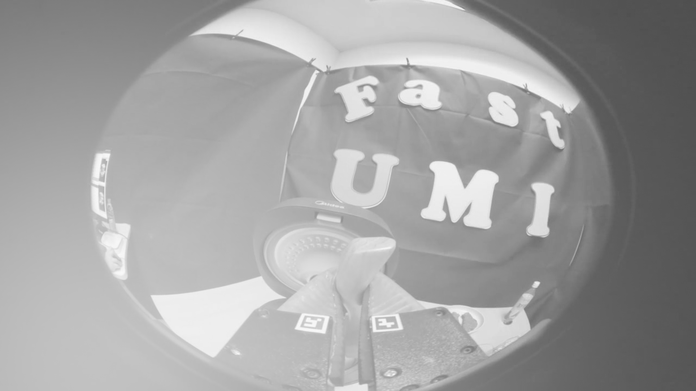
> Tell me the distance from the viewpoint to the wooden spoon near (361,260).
Around 9.6 cm
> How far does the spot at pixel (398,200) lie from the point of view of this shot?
Around 76.9 cm
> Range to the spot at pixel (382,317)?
Around 6.2 cm
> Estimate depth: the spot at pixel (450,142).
Around 69.6 cm
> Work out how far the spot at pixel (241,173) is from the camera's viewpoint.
Around 81.0 cm
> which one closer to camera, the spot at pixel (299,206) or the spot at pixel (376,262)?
The spot at pixel (376,262)
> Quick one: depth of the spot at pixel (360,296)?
Around 9.5 cm
